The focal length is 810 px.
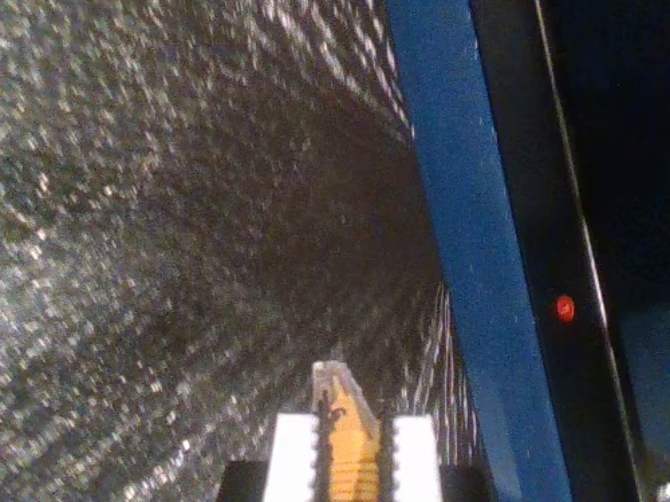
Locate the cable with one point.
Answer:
[342, 454]

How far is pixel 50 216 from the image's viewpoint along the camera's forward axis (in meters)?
0.255

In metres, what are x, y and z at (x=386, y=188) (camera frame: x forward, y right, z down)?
(0.319, 0.020, -0.025)

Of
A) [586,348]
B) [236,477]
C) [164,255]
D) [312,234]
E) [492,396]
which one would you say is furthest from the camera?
[492,396]

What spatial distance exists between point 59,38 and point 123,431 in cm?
12.5

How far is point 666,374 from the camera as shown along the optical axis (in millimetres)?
405

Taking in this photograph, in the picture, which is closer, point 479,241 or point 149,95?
point 149,95

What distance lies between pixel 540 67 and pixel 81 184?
0.211 metres

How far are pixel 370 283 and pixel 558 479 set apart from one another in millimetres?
164

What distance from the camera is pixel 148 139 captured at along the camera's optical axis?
0.272 metres

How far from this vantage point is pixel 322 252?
301 mm

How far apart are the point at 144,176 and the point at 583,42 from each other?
0.216 metres

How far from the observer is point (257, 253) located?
28.8 centimetres

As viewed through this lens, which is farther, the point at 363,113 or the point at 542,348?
the point at 542,348

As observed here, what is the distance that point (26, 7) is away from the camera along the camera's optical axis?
25.6 cm

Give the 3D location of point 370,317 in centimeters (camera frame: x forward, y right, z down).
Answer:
(30.9, 1.3, 2.5)

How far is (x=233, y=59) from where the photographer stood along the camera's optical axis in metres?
0.290

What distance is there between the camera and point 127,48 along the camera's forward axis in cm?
27.1
